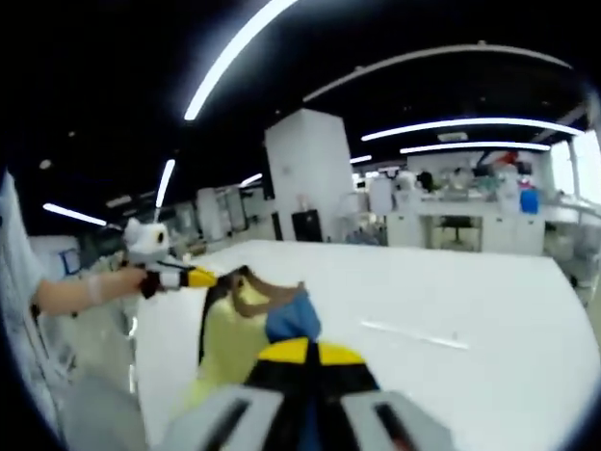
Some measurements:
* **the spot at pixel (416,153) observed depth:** 5.30 m
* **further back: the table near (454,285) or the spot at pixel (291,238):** the spot at pixel (291,238)
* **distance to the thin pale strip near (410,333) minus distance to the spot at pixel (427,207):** -1.82 m
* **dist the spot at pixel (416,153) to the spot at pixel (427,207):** 4.24 m
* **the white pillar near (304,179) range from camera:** 3.00 m
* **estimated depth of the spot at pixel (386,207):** 2.34 m
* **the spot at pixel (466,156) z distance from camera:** 4.29 m
